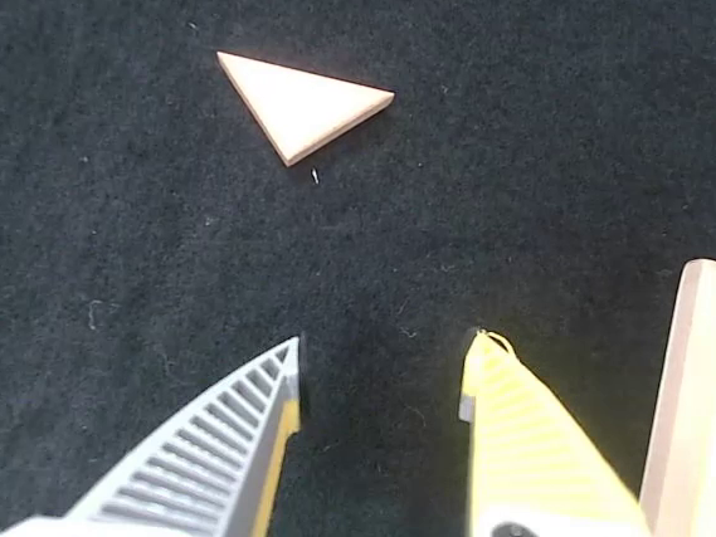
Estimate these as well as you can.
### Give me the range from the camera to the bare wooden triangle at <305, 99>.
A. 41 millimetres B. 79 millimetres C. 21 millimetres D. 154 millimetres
D

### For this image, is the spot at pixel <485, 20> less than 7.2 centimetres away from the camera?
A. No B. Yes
A

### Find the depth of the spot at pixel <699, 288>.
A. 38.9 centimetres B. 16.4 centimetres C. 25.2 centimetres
B

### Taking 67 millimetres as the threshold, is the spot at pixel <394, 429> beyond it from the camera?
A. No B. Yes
B

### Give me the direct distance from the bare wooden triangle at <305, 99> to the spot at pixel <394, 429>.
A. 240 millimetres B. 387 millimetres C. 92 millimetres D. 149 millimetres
C

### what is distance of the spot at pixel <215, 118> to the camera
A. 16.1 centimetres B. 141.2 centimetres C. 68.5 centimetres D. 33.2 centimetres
A

